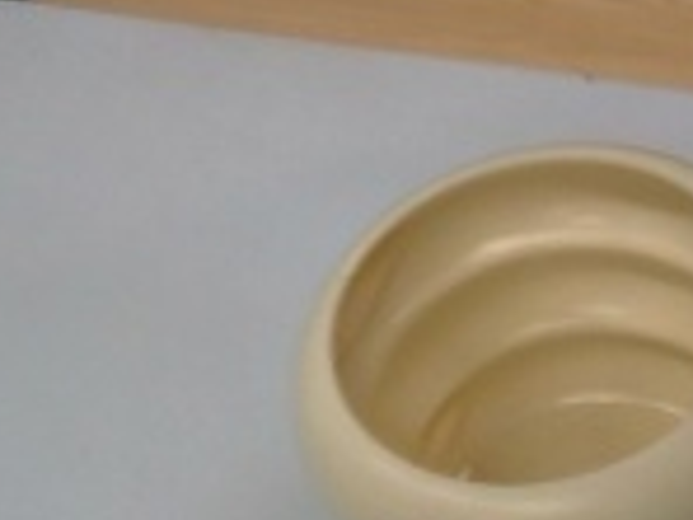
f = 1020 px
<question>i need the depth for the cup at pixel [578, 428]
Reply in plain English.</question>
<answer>The cup at pixel [578, 428] appears at a camera distance of 0.240 meters.</answer>
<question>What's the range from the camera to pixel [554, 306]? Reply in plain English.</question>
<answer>The depth at pixel [554, 306] is 0.234 meters.</answer>
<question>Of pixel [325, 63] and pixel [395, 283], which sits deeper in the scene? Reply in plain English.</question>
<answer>Of the two, pixel [325, 63] and pixel [395, 283], the farther is pixel [325, 63].</answer>
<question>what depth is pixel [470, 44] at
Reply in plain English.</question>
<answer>The camera sees pixel [470, 44] at a depth of 0.457 meters.</answer>
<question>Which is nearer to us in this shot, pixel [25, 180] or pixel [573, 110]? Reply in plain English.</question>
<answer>Looking at pixel [25, 180] and pixel [573, 110], the camera sits closer to pixel [573, 110].</answer>
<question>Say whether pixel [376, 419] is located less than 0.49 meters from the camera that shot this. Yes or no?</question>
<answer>yes</answer>
